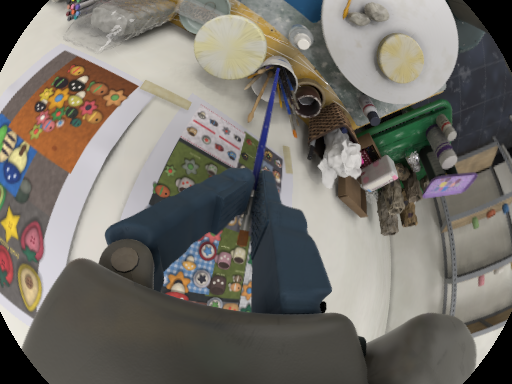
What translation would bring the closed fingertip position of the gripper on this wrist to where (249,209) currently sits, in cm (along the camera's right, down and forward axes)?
(-0.5, 1.9, -1.5)

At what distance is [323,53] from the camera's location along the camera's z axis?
9.29 inches

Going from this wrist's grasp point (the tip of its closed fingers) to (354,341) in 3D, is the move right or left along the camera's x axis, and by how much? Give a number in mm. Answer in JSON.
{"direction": "right", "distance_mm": 25}

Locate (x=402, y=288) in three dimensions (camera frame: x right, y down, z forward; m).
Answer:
(1.351, 0.890, 0.970)

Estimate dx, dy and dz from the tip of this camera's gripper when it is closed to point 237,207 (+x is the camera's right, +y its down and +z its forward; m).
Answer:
(-0.012, 0.016, -0.030)

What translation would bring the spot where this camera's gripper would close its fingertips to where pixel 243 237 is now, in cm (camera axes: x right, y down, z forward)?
(-0.9, 4.0, -1.9)

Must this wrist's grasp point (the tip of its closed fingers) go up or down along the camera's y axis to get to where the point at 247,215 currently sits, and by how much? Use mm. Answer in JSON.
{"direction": "down", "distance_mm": 23}

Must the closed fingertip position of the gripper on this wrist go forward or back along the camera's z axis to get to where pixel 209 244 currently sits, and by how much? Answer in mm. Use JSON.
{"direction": "forward", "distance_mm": 23}

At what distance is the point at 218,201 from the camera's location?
8.9cm

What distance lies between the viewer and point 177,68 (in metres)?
0.193

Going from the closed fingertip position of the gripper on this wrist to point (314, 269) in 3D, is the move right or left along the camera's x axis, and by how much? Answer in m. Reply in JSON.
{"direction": "right", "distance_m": 0.021}

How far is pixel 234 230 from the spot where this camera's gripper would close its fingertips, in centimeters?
7.4

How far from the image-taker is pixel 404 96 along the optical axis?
20.2 cm

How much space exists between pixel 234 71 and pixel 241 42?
4.7 centimetres

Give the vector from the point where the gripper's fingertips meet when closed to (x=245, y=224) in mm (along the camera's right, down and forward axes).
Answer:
(-8, 30, -17)

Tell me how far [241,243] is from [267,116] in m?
0.115

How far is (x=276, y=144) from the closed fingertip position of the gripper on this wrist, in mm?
179

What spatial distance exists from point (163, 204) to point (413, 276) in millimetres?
1880

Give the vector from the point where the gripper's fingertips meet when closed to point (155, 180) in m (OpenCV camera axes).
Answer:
(-0.097, -0.006, 0.001)

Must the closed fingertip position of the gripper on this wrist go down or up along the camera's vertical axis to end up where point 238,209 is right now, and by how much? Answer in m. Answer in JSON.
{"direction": "down", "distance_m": 0.017}
